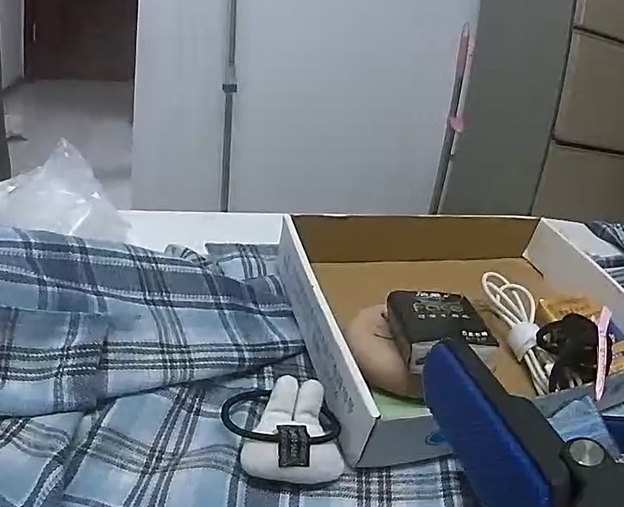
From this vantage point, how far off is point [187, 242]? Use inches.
It's about 15.6 inches away.
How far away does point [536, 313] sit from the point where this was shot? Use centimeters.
About 35.5 centimeters.
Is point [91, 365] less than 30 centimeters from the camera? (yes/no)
yes
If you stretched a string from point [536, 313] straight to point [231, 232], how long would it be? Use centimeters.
They're about 25.2 centimeters apart.
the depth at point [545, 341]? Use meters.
I'd estimate 0.305 meters.
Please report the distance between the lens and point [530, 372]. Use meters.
It's roughly 0.305 meters from the lens.
